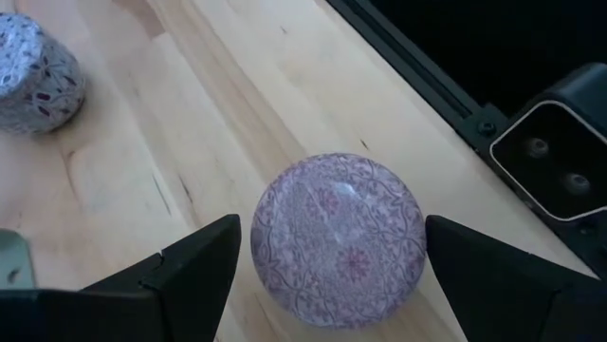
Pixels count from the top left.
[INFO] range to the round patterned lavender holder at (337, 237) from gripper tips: 0.009 metres
